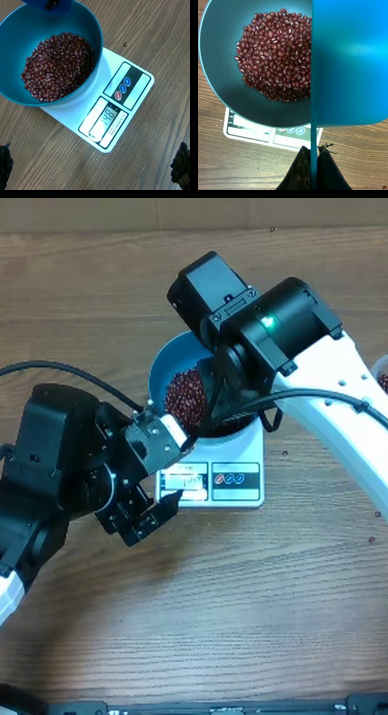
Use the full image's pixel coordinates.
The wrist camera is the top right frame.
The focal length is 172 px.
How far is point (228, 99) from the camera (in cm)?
18.3
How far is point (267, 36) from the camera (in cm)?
21.7
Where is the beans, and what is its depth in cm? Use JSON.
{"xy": [275, 55], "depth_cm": 21.7}
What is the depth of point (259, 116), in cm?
19.4
